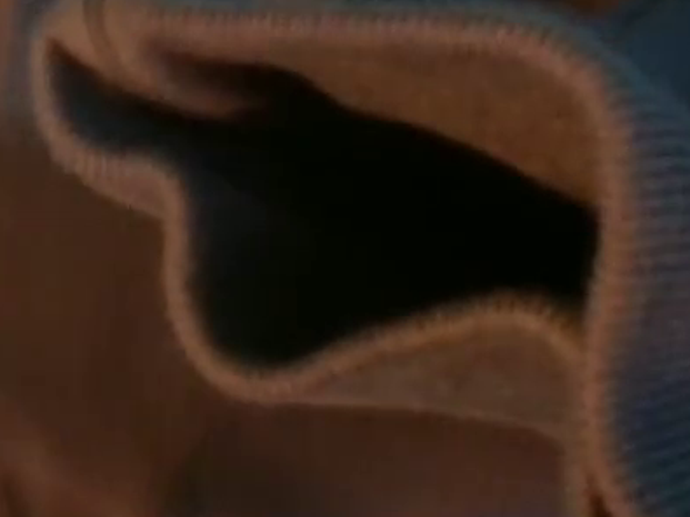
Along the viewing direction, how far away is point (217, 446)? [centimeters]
26.2 cm

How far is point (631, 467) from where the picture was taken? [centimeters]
10.6 cm

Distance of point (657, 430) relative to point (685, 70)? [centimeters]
17.0 cm

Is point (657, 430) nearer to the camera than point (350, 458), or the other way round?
Point (657, 430)

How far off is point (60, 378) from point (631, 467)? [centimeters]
16.2 cm

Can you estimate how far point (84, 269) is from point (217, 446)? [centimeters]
3.7 cm

